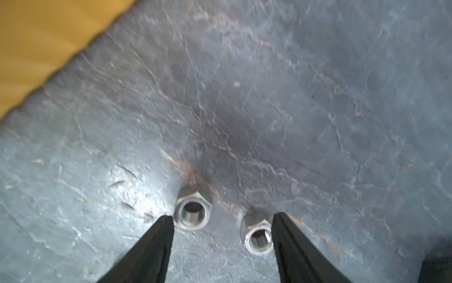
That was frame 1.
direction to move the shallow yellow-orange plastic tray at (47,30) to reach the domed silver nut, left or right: right
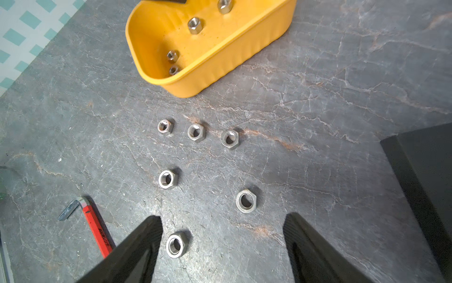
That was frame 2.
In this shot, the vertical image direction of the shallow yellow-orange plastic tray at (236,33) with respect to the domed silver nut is up.
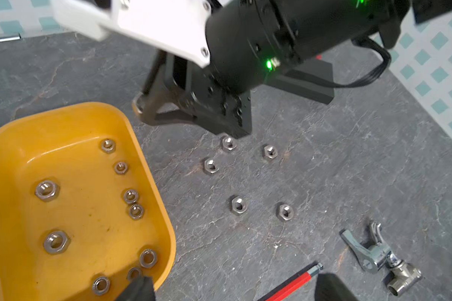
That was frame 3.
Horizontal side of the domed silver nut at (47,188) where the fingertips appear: right
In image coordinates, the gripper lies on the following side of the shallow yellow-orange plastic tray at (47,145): right.
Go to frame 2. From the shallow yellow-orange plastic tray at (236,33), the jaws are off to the left as seen in the photo.
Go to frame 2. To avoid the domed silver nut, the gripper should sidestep right.
